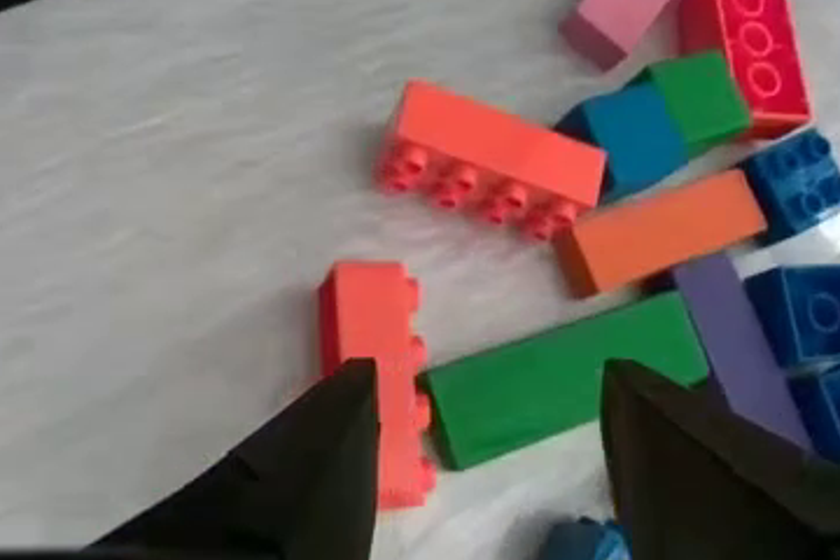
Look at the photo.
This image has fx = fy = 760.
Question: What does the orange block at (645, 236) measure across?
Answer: 0.9in

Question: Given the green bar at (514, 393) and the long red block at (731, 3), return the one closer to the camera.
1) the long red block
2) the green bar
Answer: 2)

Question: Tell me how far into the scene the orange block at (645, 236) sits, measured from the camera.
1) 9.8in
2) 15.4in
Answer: 1)

